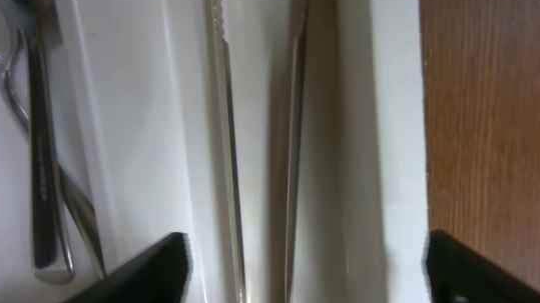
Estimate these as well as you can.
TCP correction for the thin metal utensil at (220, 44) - 0.040m left / 0.043m up
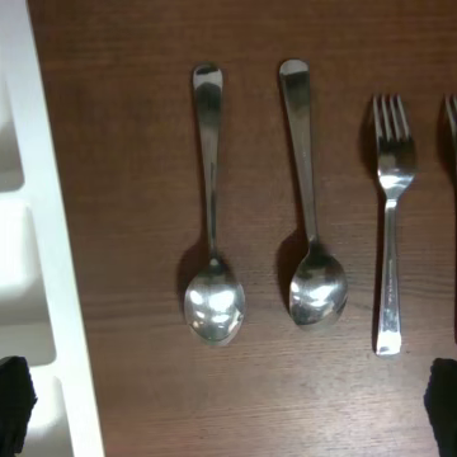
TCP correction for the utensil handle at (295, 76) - 0.045m right / 0.049m up
